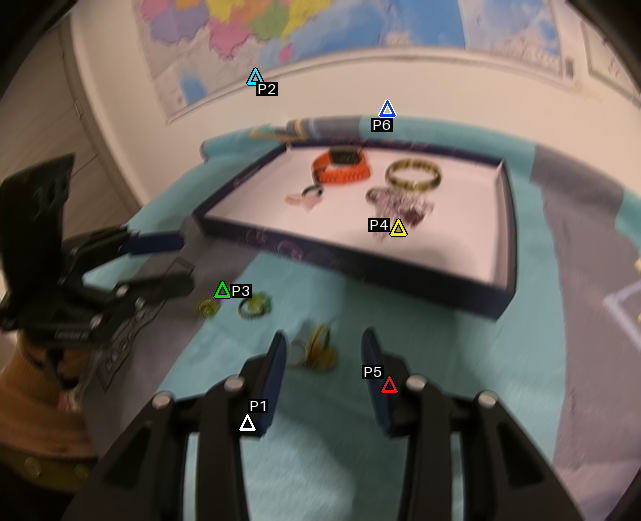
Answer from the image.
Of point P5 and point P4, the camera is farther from point P4.
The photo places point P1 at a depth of 62 millimeters.
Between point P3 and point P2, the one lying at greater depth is point P2.
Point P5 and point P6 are 358 millimeters apart.
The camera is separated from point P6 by 286 millimeters.
